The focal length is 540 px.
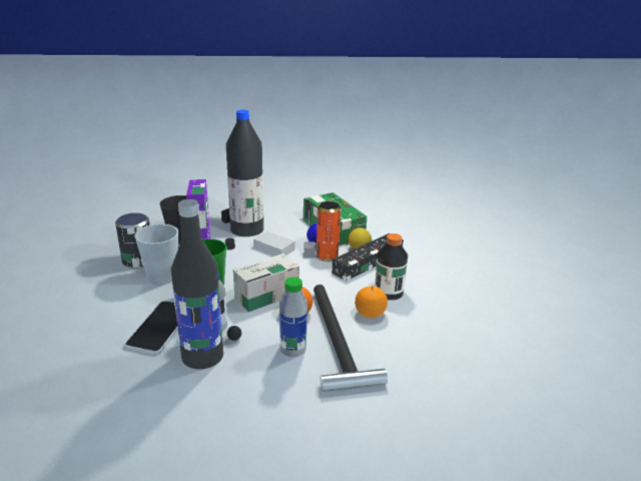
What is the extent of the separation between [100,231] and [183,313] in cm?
61.5

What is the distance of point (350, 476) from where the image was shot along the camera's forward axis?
29.57 inches

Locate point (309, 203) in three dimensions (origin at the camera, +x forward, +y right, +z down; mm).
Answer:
(1397, -28, -95)

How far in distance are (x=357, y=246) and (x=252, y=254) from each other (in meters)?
0.251

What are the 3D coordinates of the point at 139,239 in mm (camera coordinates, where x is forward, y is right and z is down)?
(1140, -391, -1)

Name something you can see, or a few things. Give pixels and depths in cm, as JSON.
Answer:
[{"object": "box", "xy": [273, 244], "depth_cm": 128.0}, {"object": "bottle", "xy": [292, 319], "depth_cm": 92.5}]

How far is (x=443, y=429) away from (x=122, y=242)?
2.537 feet

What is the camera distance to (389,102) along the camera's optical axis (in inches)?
102.64

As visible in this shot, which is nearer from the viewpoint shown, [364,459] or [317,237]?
[364,459]

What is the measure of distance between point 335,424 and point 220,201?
34.45 inches

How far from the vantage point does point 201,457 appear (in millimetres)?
766

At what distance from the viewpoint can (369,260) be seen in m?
1.224

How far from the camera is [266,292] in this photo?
1086mm

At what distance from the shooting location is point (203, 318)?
879mm

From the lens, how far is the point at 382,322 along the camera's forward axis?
3.500ft

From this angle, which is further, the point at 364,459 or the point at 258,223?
the point at 258,223

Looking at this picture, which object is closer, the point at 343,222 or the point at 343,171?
the point at 343,222

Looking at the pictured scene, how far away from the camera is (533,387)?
0.924 meters
